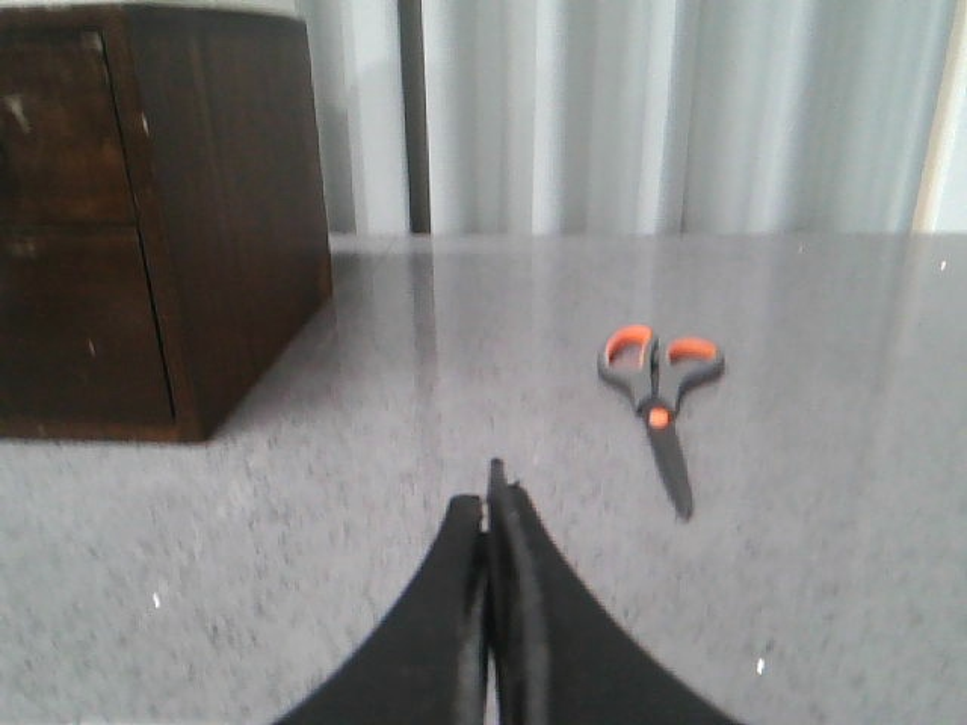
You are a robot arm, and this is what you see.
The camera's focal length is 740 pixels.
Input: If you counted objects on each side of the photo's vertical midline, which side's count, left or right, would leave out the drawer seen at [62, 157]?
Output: right
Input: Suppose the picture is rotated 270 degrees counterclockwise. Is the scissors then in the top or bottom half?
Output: bottom
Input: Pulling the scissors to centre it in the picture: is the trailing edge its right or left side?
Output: right
